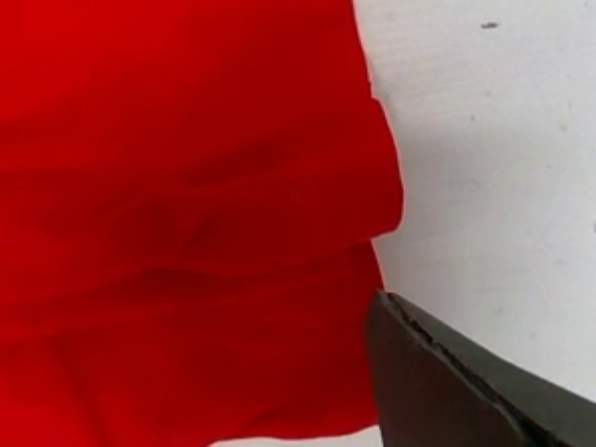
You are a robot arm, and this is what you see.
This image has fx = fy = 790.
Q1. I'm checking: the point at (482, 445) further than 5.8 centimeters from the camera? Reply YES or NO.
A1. YES.

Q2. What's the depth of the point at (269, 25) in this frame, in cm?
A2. 22.3 centimeters.

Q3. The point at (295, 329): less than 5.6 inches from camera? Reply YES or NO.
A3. NO.

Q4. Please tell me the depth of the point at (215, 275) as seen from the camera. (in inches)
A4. 9.1 inches.

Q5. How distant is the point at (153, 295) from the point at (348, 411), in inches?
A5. 3.1 inches.

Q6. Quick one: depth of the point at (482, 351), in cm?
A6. 11.7 centimeters.

